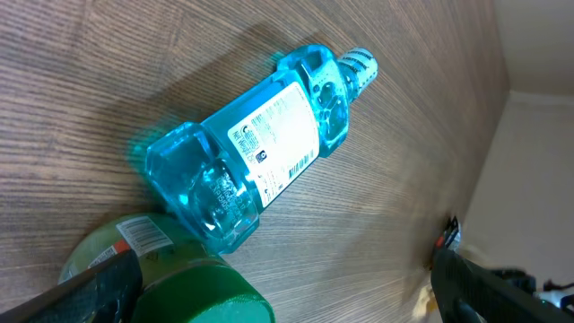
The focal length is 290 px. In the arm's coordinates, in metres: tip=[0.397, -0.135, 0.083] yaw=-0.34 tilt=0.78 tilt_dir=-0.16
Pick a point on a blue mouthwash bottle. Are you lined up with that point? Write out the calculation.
Blue mouthwash bottle: at (226, 161)
Where the gripper would land if lowered vertically: (190, 199)
Offset right in the picture ≈ 0.020 m
Offset up in the picture ≈ 0.015 m
Picture right, in the arm's axes = (cos(yaw), sin(yaw)) = (cos(-0.34), sin(-0.34)) = (0.943, -0.333)
Picture up, in the arm's axes = (-sin(yaw), cos(yaw)) = (0.333, 0.943)
Move = offset right × picture right + offset up × picture up = 0.020 × (0.943, -0.333) + 0.015 × (0.333, 0.943) = (0.024, 0.007) m
Target = tip + move = (0.397, -0.135) + (0.024, 0.007) = (0.421, -0.128) m
Length of the move = √(0.024² + 0.007²) = 0.025 m
Lined up (within 0.02 m)? 0.025 ≥ 0.02, so no
